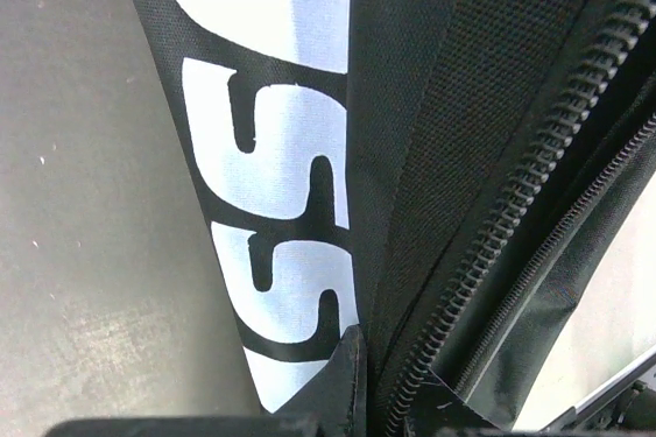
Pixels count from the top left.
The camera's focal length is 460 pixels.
The distance separating the black toothed zipper at pixel x=625, y=26 from the fingertips is 10.8 cm.
